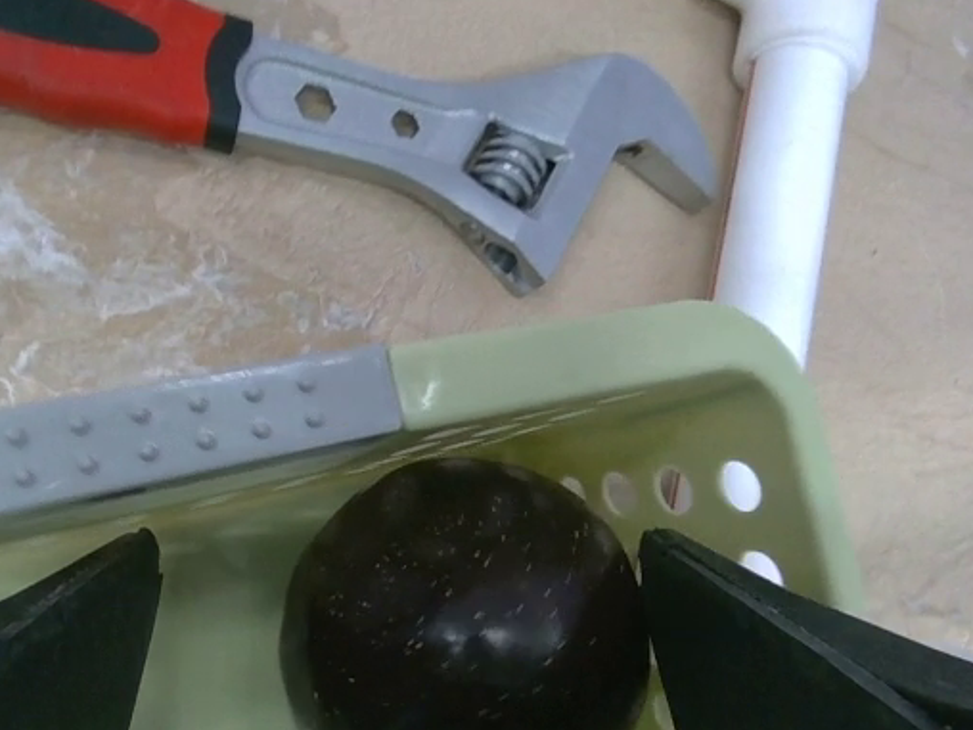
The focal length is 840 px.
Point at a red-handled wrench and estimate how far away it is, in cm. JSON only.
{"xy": [158, 71], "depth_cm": 16.5}
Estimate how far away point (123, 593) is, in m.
0.124
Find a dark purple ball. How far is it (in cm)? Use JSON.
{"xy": [464, 637], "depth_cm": 12.2}
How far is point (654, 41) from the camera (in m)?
0.229
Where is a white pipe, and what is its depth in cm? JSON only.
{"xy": [782, 146], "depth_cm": 20.9}
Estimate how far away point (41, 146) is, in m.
0.169
